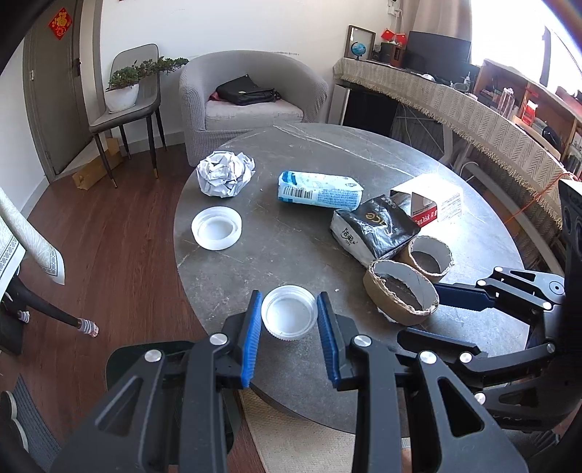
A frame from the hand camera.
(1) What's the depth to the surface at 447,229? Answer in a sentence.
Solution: Its depth is about 21.7 centimetres.
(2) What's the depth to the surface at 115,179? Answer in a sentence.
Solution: Its depth is about 108.9 centimetres.
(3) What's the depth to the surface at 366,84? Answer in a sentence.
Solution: Its depth is about 110.4 centimetres.
